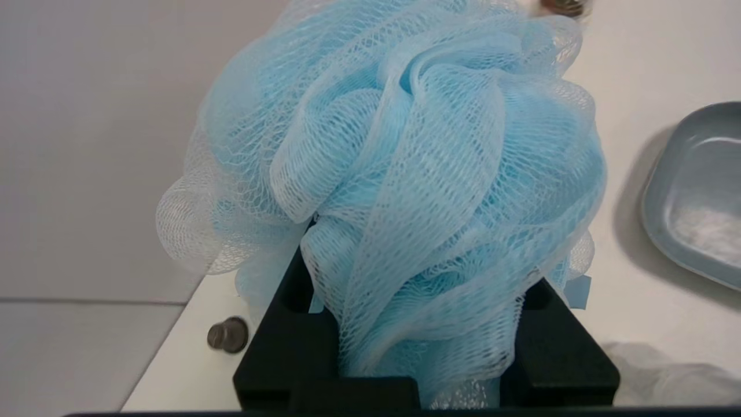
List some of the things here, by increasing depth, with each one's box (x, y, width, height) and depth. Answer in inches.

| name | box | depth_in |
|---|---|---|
| clear plastic bag | [603, 343, 138, 64] | 9.5 |
| gray plastic tray | [641, 102, 100, 189] | 11.0 |
| small brown metal knob | [207, 316, 43, 38] | 13.9 |

